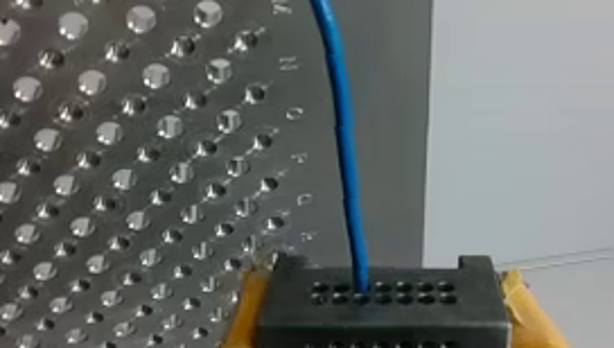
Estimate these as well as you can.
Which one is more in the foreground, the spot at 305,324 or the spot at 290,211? spot at 305,324
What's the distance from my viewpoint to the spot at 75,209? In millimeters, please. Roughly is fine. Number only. 261
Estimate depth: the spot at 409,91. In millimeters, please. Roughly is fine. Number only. 242
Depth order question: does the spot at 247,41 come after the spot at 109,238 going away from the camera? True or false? false
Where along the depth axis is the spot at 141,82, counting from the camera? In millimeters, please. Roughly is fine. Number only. 231
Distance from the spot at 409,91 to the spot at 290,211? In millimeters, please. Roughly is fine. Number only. 69
